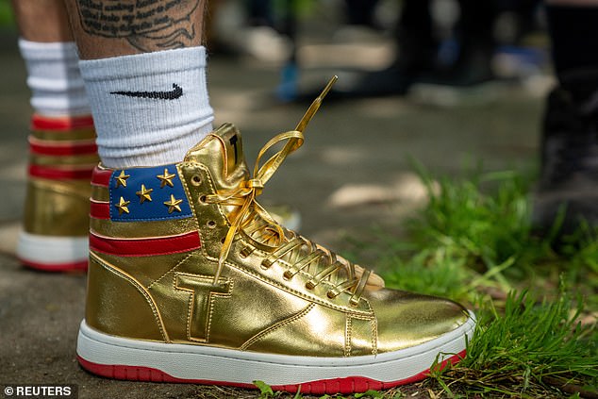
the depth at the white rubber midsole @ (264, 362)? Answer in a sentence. Measured from the camera, the white rubber midsole @ (264, 362) is 86.4 centimetres away.
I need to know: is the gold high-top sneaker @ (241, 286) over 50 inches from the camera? No
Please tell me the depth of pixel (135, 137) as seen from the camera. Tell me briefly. Pixel (135, 137) sits 85.7 centimetres from the camera.
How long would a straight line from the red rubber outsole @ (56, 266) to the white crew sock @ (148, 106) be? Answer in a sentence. The vector from the red rubber outsole @ (56, 266) to the white crew sock @ (148, 106) has a length of 30.8 centimetres.
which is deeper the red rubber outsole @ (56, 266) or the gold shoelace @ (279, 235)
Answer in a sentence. Comparing the red rubber outsole @ (56, 266) with the gold shoelace @ (279, 235), the object at greater depth is the red rubber outsole.
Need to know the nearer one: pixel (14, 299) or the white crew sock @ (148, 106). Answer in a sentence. Of pixel (14, 299) and the white crew sock @ (148, 106), the lower depth value goes to the white crew sock @ (148, 106).
